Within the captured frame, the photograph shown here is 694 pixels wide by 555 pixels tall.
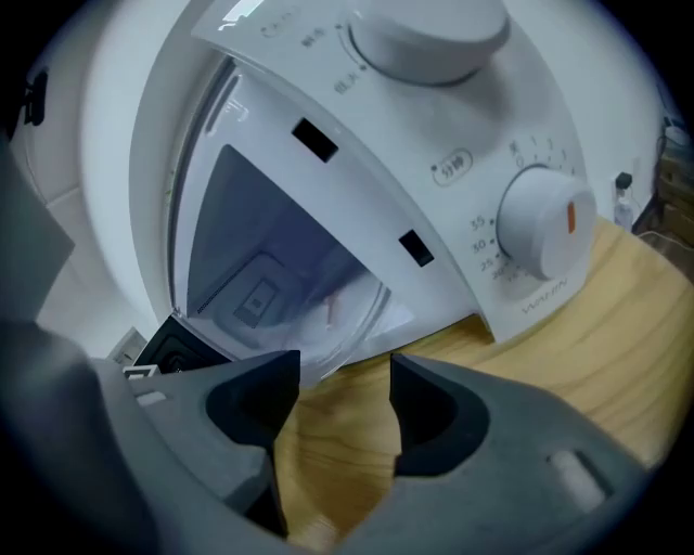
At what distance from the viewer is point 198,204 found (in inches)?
3.54

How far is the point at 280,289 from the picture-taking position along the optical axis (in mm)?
410

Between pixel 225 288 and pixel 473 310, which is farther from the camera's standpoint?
pixel 225 288

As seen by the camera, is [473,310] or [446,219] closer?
[446,219]

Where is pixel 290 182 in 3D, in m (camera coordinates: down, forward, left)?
(-0.049, 0.077, 0.029)

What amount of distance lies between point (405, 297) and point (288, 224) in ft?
1.12

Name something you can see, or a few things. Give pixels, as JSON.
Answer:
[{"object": "timer dial", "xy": [542, 234]}]

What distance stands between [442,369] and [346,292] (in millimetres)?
195

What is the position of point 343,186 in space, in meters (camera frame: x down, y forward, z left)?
(-0.044, 0.076, 0.001)

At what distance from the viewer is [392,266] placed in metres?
0.10

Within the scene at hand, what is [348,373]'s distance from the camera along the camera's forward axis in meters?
0.19

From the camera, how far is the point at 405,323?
12.9cm

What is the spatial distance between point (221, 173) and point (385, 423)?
0.816 ft

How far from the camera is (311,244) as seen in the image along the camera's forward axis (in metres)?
0.40

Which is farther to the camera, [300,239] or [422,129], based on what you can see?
[300,239]

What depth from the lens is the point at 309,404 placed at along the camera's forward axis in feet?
0.67

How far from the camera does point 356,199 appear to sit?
0.258 ft

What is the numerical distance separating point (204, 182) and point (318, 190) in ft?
0.27
